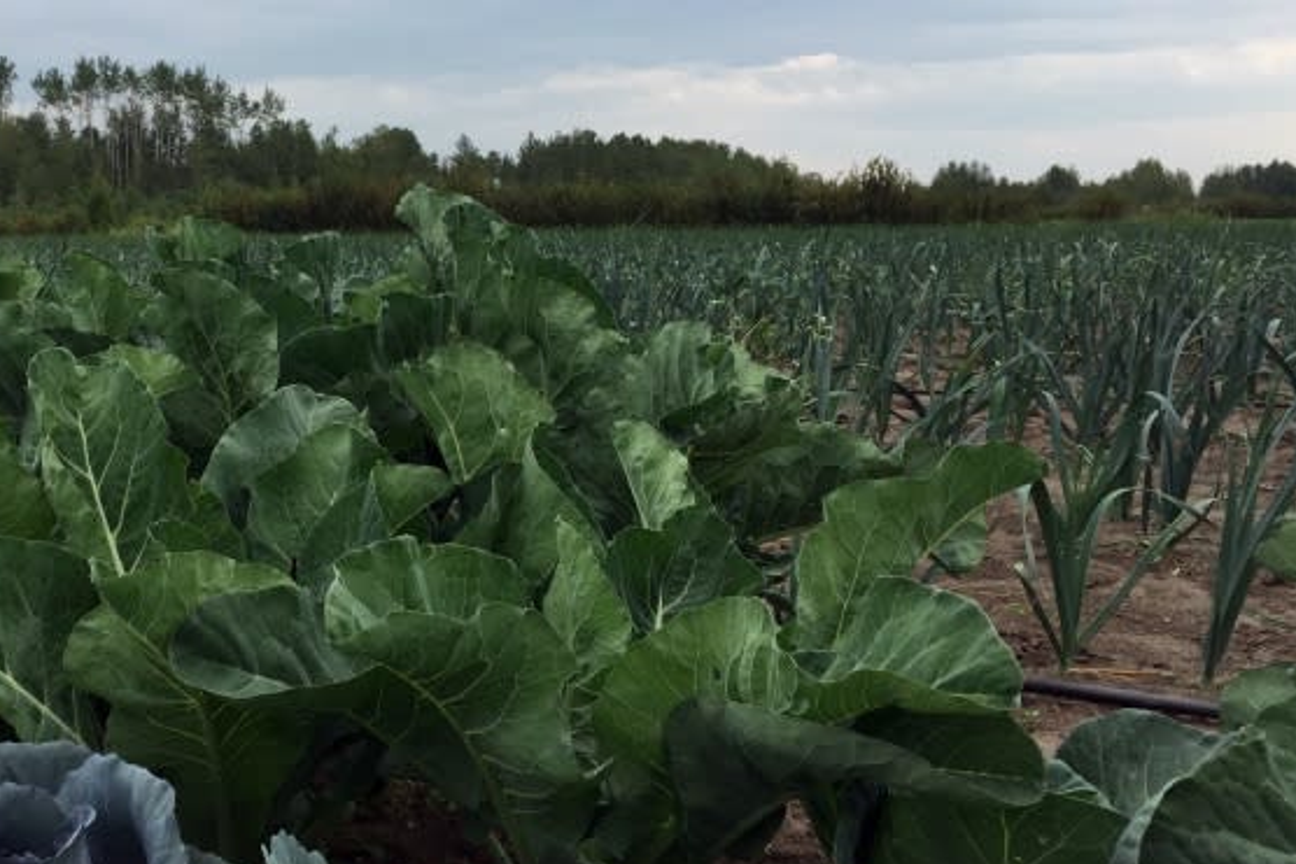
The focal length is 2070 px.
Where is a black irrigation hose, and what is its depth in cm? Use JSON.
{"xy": [1120, 697], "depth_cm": 280.5}
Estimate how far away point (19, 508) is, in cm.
198.1
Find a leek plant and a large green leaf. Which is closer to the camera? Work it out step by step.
Leek plant: pixel (1080, 534), depth ~ 333.0 cm
Large green leaf: pixel (810, 760), depth ~ 172.3 cm
Compare the depths: 172.3 < 333.0
Answer: large green leaf
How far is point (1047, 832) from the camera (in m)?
1.695
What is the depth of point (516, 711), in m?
1.764
